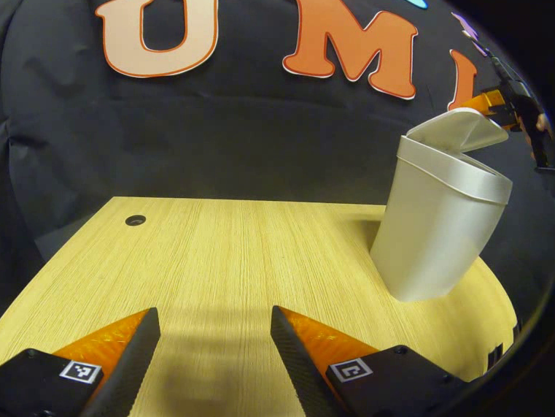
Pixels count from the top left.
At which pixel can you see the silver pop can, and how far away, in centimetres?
Not visible.

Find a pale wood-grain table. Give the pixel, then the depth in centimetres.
(215, 266), 34.8 cm

